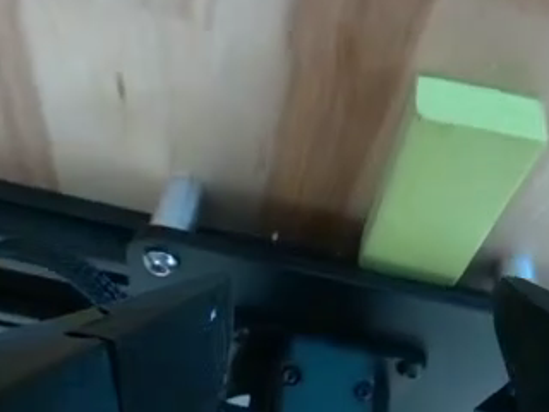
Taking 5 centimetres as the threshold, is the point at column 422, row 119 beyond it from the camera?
yes
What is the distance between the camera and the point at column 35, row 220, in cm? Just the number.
18.7
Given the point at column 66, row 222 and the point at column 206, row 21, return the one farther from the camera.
point at column 66, row 222
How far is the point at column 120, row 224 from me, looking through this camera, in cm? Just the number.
18.4
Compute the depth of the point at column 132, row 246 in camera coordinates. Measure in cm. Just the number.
16.1
